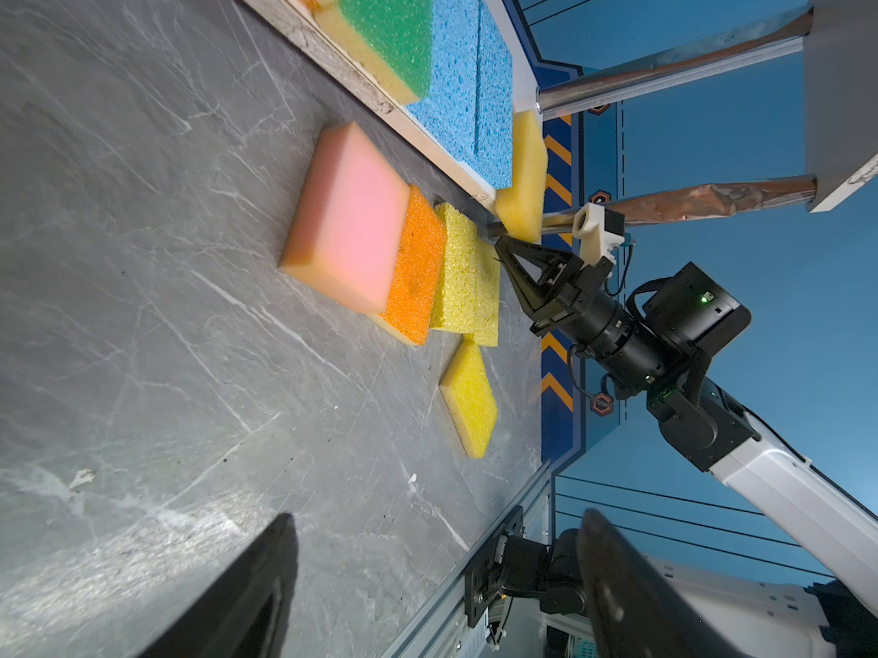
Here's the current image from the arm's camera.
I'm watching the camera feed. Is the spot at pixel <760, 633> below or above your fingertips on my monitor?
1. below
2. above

1.

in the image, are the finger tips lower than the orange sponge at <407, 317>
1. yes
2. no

1.

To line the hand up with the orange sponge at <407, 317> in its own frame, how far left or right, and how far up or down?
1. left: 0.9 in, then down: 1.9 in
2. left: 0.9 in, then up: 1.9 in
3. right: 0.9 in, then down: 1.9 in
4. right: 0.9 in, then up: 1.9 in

1.

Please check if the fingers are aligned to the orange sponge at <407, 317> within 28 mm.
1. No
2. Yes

1.

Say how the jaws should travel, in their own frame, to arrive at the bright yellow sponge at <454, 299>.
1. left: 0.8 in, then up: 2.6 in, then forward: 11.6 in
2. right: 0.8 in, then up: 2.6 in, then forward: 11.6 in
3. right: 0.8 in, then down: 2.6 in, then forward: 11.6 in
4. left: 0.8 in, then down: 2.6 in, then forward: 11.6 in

3.

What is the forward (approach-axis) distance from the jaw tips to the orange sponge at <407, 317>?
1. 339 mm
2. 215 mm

2.

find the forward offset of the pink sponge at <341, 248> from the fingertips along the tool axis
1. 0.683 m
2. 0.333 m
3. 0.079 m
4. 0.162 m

4.

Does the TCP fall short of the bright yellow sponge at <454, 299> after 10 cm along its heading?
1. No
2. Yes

2.

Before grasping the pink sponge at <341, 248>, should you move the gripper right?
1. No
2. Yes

1.

